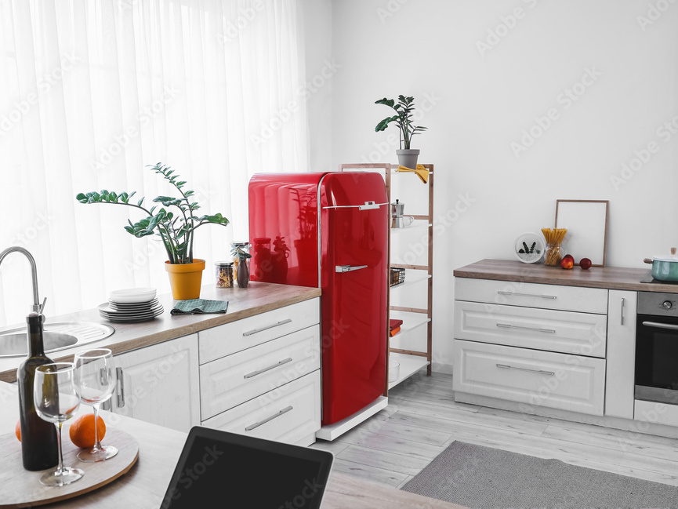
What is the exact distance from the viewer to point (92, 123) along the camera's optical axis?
8.76ft

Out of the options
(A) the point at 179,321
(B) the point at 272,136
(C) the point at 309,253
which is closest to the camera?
(A) the point at 179,321

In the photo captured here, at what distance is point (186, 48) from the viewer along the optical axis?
3.19 metres

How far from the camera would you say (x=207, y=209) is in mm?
3344

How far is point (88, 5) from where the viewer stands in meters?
2.65

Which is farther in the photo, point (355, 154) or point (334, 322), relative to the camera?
point (355, 154)

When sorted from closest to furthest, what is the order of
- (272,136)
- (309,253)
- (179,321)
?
(179,321) < (309,253) < (272,136)

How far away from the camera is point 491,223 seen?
13.3 feet

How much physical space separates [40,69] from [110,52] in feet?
1.17

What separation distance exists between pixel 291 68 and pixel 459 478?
2748mm

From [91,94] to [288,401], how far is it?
166 cm

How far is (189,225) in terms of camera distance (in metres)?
2.71

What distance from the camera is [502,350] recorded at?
358 cm

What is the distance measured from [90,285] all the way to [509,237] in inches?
102

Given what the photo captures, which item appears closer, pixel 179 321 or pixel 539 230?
pixel 179 321

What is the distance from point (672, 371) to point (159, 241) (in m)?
2.67

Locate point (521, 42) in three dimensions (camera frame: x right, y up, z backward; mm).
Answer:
(1159, 1343, -3838)

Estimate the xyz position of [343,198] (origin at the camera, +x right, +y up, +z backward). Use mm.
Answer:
(23, 279, -3035)

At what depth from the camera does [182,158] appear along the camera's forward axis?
3.18 meters

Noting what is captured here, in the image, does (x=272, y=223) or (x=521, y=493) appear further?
(x=272, y=223)

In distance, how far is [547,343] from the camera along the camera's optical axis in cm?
345

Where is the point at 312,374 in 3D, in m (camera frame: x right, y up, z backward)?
(-0.13, -0.60, -3.05)

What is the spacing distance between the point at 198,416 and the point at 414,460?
3.78 ft
